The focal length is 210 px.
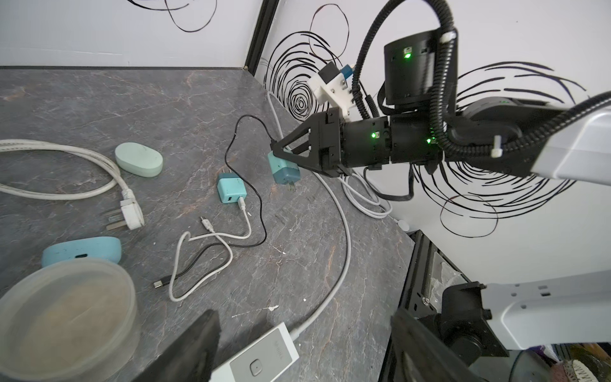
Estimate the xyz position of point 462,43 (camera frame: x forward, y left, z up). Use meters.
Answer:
(0.437, -0.324, 0.287)

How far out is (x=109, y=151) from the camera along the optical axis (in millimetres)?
328

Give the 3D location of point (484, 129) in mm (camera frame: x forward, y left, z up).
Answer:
(205, -173, 57)

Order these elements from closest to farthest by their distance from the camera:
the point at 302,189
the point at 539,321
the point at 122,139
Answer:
the point at 539,321
the point at 122,139
the point at 302,189

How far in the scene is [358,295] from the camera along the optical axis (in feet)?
1.300

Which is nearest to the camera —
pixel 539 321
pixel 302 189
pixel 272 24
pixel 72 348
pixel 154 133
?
pixel 72 348

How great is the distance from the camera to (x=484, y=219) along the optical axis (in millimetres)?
533

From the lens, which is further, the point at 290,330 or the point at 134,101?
the point at 134,101

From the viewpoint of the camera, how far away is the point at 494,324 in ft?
0.873

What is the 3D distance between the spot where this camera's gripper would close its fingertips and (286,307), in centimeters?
25.6

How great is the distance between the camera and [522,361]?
0.510 metres

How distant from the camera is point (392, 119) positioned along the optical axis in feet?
0.821

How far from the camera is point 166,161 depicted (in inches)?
14.30

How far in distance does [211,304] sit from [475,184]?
0.606 m

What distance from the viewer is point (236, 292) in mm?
302

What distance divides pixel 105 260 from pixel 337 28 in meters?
0.639

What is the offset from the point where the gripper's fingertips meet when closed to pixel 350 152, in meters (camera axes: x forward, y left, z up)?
(0.175, -0.058, 0.097)

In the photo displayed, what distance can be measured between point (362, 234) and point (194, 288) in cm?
35.9

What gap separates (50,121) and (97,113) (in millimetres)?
57

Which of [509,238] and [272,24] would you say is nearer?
[509,238]

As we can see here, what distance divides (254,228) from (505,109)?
1.151ft

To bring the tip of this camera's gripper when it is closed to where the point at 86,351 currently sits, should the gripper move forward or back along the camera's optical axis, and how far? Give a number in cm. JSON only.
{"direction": "forward", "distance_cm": 3.3}

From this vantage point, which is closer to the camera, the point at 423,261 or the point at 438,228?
the point at 423,261

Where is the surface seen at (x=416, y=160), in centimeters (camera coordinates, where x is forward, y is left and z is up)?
(25.7, -13.5, 3.6)

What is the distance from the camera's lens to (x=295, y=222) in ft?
1.393

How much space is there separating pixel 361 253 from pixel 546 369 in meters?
0.564

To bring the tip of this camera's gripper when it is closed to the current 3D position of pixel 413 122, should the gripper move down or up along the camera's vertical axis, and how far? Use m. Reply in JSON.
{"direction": "up", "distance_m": 0.124}
